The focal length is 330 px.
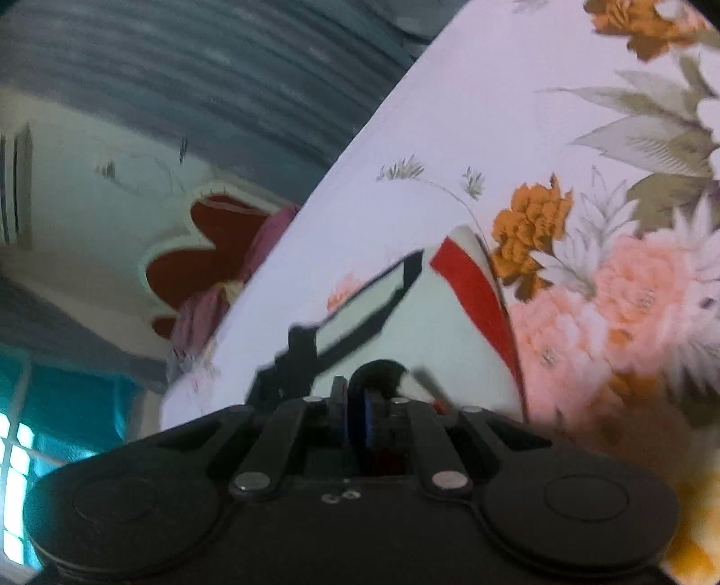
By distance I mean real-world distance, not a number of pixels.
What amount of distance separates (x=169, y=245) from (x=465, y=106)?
6.238 ft

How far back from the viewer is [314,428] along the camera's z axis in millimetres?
94

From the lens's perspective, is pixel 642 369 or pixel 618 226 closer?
pixel 642 369

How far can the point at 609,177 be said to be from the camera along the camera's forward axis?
0.12 metres

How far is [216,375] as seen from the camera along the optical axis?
0.58 m

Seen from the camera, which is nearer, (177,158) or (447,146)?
(447,146)

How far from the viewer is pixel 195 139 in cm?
121.8

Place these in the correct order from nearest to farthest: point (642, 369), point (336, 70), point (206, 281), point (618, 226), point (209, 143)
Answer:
1. point (642, 369)
2. point (618, 226)
3. point (336, 70)
4. point (209, 143)
5. point (206, 281)

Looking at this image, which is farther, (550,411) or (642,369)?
(550,411)

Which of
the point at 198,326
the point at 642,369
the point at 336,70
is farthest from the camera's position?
the point at 198,326

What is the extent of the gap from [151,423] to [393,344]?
2456mm

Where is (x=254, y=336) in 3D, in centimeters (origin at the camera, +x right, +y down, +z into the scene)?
(-14.5, 3.9, 44.9)

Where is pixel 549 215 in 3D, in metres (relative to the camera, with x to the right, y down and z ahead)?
(0.096, -0.047, 0.146)

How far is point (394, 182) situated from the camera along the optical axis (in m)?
0.28

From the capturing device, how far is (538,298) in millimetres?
141

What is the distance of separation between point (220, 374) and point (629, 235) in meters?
0.59

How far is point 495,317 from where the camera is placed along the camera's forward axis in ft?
0.49

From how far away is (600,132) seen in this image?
124 millimetres

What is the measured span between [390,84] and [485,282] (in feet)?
4.26

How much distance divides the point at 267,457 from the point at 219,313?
160.9cm

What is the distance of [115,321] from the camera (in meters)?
2.10

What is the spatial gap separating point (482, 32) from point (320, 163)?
1.24 metres

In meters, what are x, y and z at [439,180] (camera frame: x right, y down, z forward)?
(0.058, -0.092, 0.225)
